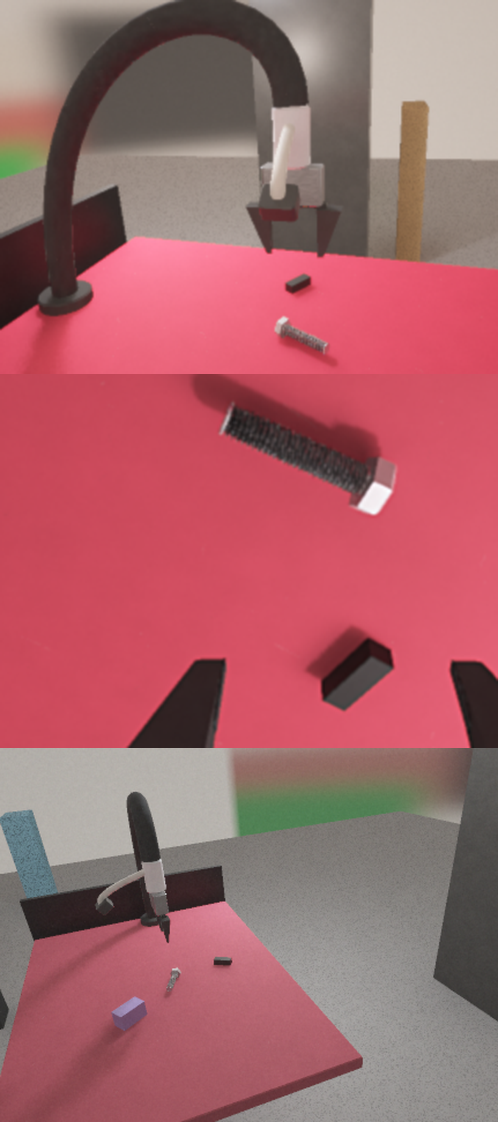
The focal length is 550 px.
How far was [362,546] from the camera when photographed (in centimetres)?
28.9

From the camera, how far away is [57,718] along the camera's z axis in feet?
1.285

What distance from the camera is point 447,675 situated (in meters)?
0.344

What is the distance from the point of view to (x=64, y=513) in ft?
0.956

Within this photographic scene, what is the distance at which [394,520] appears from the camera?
0.278 metres

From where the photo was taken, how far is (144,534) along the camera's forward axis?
0.295 meters

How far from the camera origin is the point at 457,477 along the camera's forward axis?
0.260 m

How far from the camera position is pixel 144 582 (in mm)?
315

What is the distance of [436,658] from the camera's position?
1.099ft
